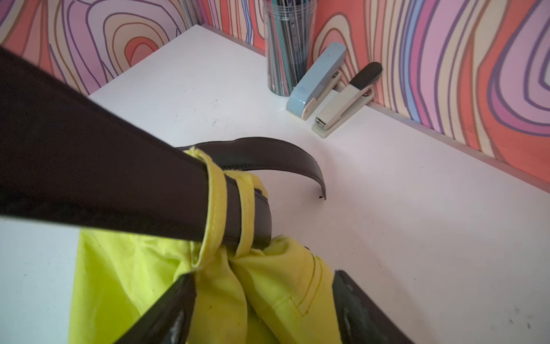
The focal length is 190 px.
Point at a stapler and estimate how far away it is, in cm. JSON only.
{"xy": [354, 97], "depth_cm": 34.0}
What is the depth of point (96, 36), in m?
0.455
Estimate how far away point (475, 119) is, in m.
0.320
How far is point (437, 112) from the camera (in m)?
0.348
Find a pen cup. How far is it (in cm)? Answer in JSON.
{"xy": [289, 16], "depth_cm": 28.9}
